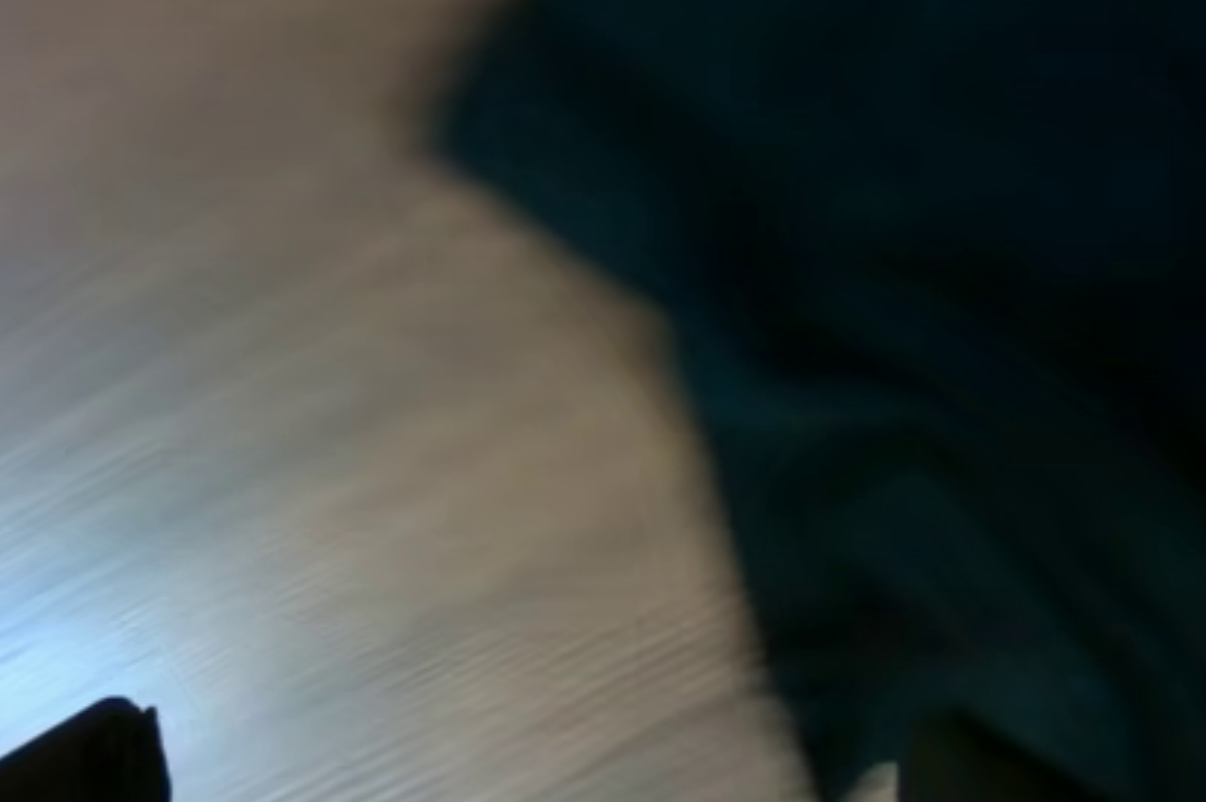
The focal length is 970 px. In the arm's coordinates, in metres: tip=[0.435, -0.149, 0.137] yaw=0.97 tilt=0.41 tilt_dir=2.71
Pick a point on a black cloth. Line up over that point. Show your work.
Black cloth: at (1005, 135)
Where the gripper would land: (579, 518)
Error right in the image ≈ 0.101 m
Error up in the image ≈ 0.092 m
Image right, in the arm's axes = (cos(yaw), sin(yaw)) = (cos(0.97), sin(0.97)) = (0.565, 0.825)
Image up, in the arm's axes = (-sin(yaw), cos(yaw)) = (-0.825, 0.565)
Move = error right · image right + error up · image up = 0.101 · (0.565, 0.825) + 0.092 · (-0.825, 0.565) = (-0.019, 0.135) m
New position = tip + move = (0.435, -0.149) + (-0.019, 0.135) = (0.416, -0.014) m
Length of the move = √((-0.019)² + 0.135²) = 0.136 m
Already lined up (within 0.02 m)? 0.136 ≥ 0.02, so no
